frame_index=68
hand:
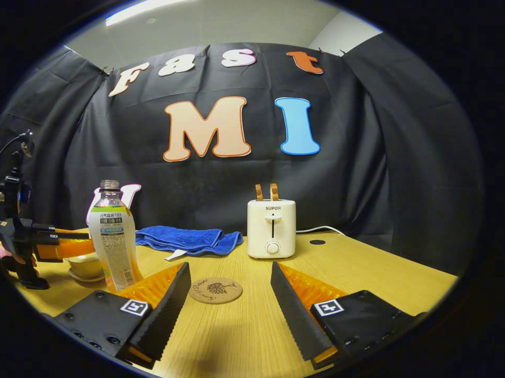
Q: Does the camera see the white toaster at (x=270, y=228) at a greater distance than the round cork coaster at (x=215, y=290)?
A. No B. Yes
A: B
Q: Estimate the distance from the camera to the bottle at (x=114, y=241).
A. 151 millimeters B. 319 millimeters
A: A
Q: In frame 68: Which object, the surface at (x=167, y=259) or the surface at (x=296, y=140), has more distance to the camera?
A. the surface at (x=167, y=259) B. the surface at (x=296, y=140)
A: B
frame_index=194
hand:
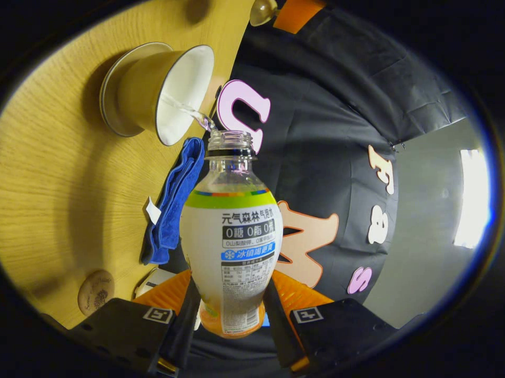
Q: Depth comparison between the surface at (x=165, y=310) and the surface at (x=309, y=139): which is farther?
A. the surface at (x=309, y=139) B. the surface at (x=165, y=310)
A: A
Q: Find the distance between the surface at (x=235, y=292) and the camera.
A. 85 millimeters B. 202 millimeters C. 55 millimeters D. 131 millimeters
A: A
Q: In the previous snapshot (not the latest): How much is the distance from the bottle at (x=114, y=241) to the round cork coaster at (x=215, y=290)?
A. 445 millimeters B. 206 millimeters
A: B
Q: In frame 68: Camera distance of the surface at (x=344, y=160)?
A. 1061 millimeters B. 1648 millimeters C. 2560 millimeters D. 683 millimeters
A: D
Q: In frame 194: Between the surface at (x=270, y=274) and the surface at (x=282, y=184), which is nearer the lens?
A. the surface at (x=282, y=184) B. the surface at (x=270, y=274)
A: B
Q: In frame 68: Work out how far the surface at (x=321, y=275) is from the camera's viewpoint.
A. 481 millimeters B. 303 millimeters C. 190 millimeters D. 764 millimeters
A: B
